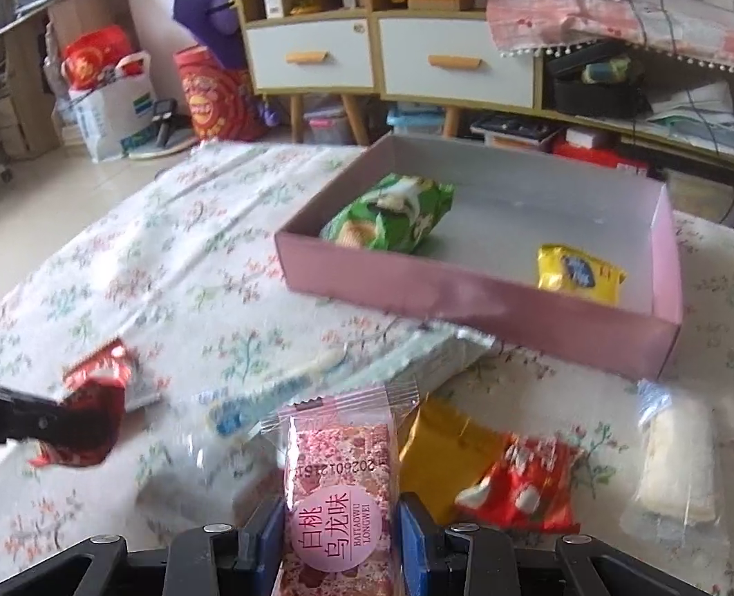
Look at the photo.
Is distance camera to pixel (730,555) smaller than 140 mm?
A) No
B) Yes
A
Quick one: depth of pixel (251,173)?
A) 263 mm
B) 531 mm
B
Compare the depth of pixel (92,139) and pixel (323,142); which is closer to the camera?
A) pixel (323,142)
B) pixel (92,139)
A
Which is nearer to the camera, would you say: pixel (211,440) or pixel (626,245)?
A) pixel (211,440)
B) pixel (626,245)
A
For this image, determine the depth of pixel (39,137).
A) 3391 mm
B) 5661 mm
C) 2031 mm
C
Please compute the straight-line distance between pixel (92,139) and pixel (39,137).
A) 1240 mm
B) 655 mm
B
